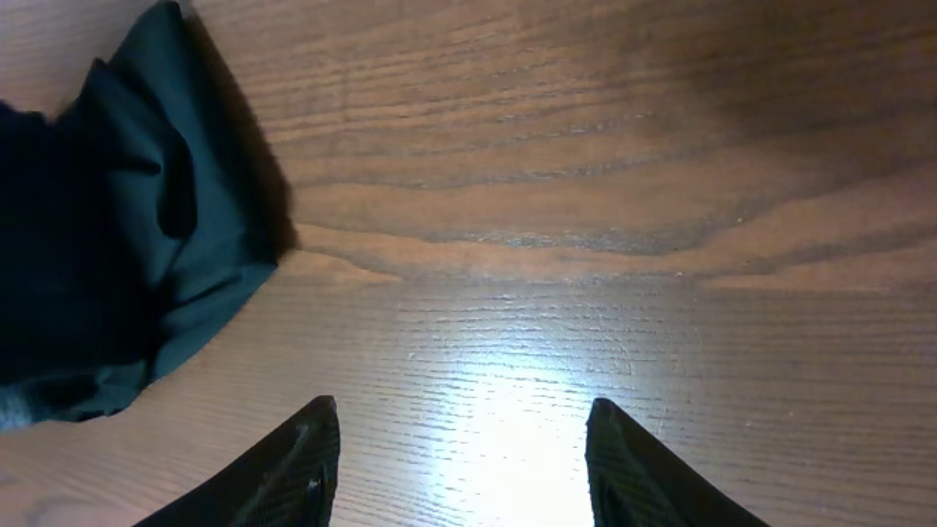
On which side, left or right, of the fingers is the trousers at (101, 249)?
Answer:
Left.
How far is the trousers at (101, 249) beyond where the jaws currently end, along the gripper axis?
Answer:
7.6 inches.
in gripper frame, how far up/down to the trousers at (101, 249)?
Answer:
Down 1.7 inches.
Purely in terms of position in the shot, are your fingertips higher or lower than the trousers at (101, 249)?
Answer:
Lower.
